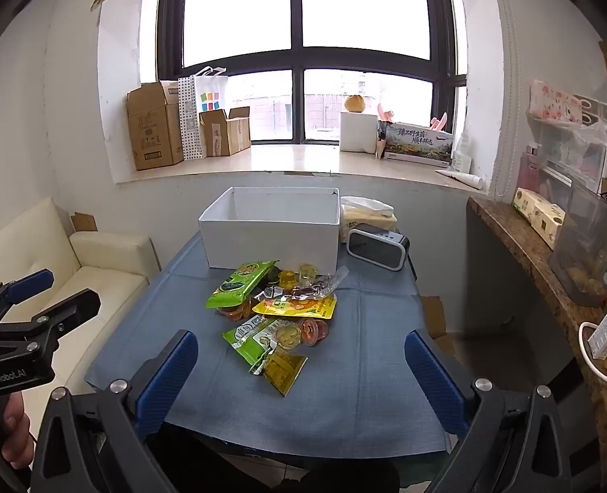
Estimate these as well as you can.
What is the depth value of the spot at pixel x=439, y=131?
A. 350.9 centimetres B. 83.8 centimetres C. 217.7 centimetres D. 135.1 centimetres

B.

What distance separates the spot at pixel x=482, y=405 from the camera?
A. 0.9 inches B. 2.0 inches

B.

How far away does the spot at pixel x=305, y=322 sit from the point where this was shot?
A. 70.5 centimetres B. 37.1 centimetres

B.

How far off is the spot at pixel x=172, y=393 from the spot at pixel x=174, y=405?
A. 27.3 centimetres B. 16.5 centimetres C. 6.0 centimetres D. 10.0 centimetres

A.

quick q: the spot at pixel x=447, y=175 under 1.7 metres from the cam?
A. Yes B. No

A.

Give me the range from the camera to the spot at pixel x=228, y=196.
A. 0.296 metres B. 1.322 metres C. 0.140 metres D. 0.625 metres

D.

